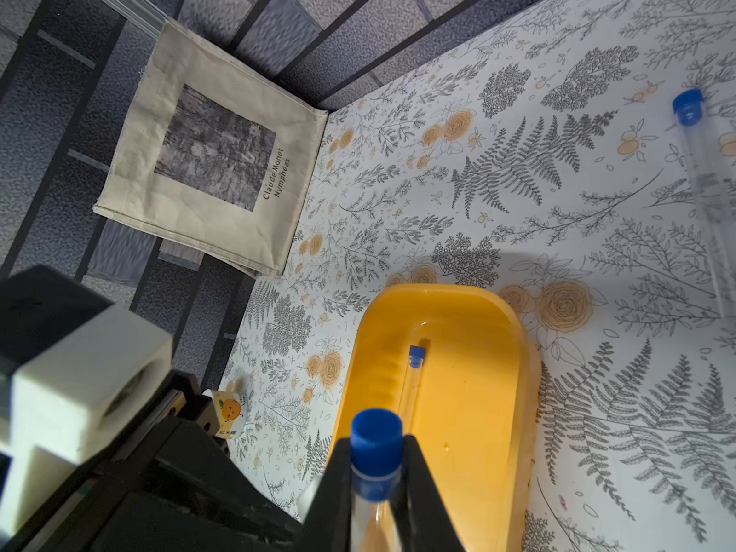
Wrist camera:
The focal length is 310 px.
Would you say the yellow plastic tray located at (518, 334) is behind the test tube located at (377, 445), depth-wise, from the camera's view? Answer yes or no.
Answer:
Yes
Which lies at a shorter distance from the camera: the point at (527, 339) or the point at (69, 265)?
Answer:
The point at (527, 339)
Give me the direct distance from the test tube located at (377, 445) to the yellow plastic tray located at (518, 334).
Answer:
Roughly 6.0 inches
For this photo, is the point at (421, 128) or the point at (214, 443) closer to the camera?
Answer:
The point at (214, 443)
Where along the depth axis is the point at (110, 359), counting from the camera?
Answer:
Roughly 3.5 inches
the point at (325, 530) vs the point at (21, 458), which is further away
Answer:
The point at (21, 458)
dist the point at (21, 458) to the point at (110, 359)?
Answer:
Roughly 1.5 inches
